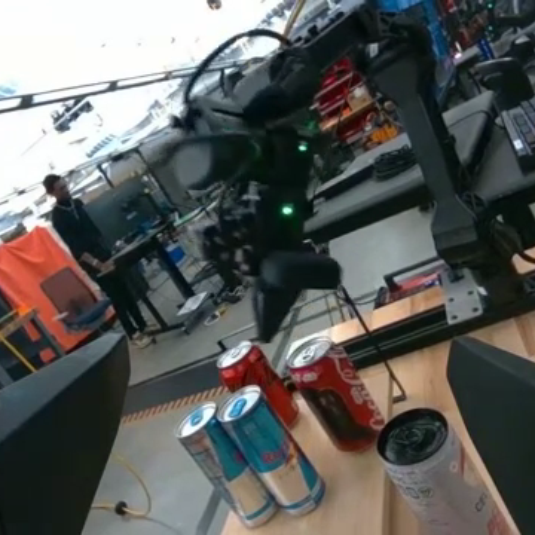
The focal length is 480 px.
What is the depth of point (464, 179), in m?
0.632
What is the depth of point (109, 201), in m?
4.432
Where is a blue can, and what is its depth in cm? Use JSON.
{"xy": [204, 439], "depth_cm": 49.0}
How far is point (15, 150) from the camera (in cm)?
485.1
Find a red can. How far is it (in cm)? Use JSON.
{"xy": [336, 394], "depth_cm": 50.3}
